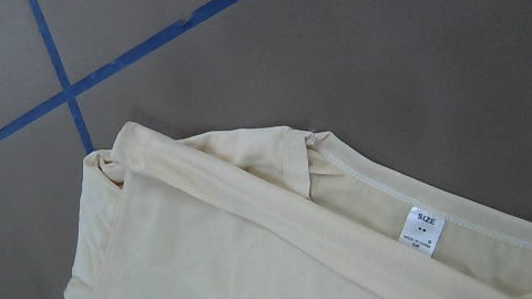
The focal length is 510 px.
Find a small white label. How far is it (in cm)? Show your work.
Position in the image: (421, 229)
Endpoints: (415, 247), (429, 213)
Size in the image = sqrt((429 - 415)^2 + (247 - 213)^2) = 37 px
Real size ≈ 2.3 cm
Depth = focal length * real size / size in the image = 510 * 2.3 / 37 = 31.7 cm
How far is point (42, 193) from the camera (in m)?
0.46
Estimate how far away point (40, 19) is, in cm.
43.3
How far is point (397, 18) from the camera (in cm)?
30.2
